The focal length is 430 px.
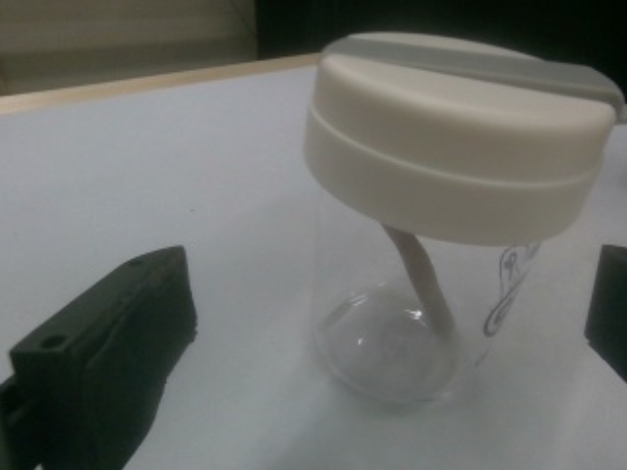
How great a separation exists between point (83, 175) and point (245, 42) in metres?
1.663

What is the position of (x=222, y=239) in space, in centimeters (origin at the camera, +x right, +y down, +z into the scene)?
(-4.9, 0.3, 23.6)

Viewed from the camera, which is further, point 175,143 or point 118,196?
point 175,143

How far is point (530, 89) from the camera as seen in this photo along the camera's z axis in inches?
3.98

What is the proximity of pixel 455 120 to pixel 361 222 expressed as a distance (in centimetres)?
3.9

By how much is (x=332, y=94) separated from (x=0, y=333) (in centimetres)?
16.5

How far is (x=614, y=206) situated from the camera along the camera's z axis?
29.5 cm

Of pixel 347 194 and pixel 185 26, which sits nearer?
pixel 347 194

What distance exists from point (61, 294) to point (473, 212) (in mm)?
182

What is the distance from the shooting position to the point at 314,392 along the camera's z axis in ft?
0.533

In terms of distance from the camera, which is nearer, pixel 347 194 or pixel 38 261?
pixel 347 194

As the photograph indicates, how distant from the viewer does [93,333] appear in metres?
0.064

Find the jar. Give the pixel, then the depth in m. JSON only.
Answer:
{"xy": [441, 235], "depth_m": 0.096}

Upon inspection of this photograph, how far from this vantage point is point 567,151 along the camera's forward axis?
3.44 inches

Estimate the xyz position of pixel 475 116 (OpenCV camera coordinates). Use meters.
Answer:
(0.033, -0.024, 0.084)

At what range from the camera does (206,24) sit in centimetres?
161.0

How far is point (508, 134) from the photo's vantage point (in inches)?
3.30

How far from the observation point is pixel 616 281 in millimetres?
75
